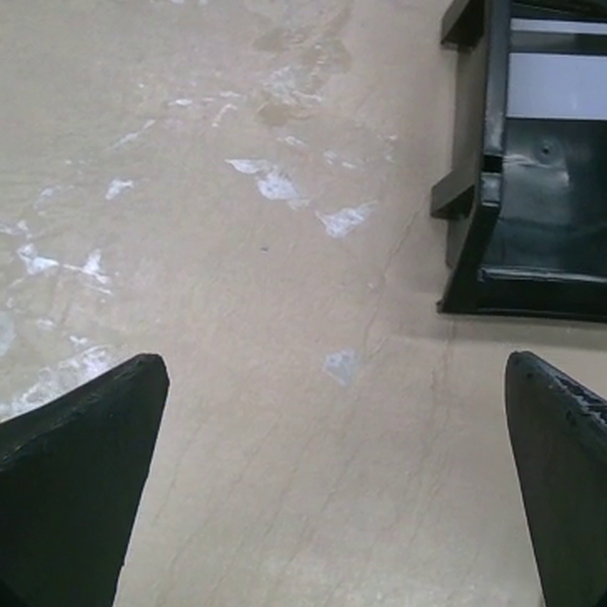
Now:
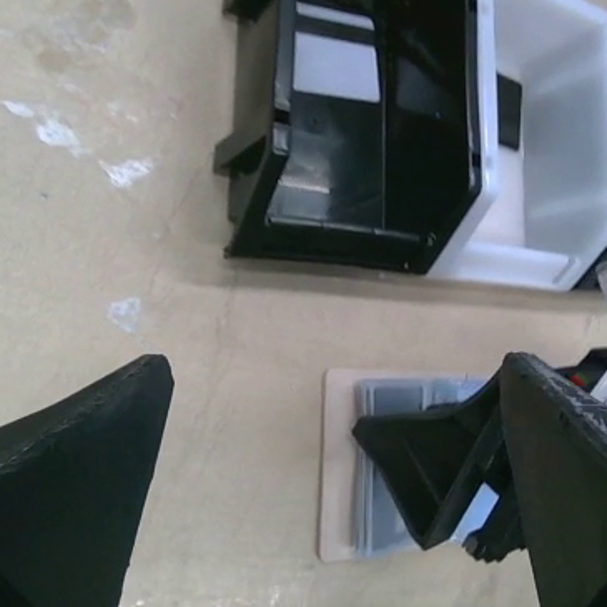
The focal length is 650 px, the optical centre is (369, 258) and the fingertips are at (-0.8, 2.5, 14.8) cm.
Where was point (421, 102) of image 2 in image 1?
out of view
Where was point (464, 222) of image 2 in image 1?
out of view
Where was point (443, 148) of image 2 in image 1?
out of view
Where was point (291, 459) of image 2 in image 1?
[513, 531]
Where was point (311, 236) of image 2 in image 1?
[534, 289]
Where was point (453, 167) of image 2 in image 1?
out of view
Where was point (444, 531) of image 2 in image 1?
out of view
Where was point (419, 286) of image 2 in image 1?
out of view
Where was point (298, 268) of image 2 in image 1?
[522, 321]
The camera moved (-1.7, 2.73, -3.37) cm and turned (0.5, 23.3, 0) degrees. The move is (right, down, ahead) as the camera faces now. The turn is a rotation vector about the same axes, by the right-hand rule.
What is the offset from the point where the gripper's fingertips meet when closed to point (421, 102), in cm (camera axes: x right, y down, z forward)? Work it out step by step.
Same point in image 1: out of view, so can't triangulate
Estimated depth: about 38.0 cm
Right of the camera = (x - centre x) * depth / focal length = (421 - 369) * 38.0 / 650 = 3.0 cm
Down from the camera = (y - centre y) * depth / focal length = (102 - 258) * 38.0 / 650 = -9.1 cm
Offset = (right, down, depth) - fingertips = (3.0, -9.1, 38.0) - (-0.8, 2.5, 14.8) = (3.8, -11.6, 23.2) cm
Would closing now pinch that exact spot? no
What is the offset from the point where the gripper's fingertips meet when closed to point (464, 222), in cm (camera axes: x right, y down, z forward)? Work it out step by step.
Same point in image 1: out of view, so can't triangulate
Estimated depth: about 34.9 cm
Right of the camera = (x - centre x) * depth / focal length = (464 - 369) * 34.9 / 650 = 5.1 cm
Down from the camera = (y - centre y) * depth / focal length = (222 - 258) * 34.9 / 650 = -1.9 cm
Offset = (right, down, depth) - fingertips = (5.1, -1.9, 34.9) - (-0.8, 2.5, 14.8) = (5.9, -4.4, 20.1) cm
Would closing now pinch that exact spot? no
